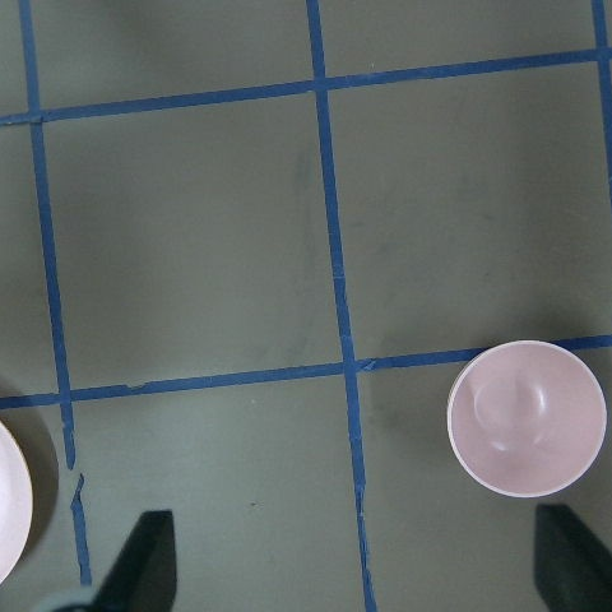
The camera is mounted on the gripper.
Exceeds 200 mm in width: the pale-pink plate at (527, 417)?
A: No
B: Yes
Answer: A
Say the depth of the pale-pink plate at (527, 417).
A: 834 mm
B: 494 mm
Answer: B
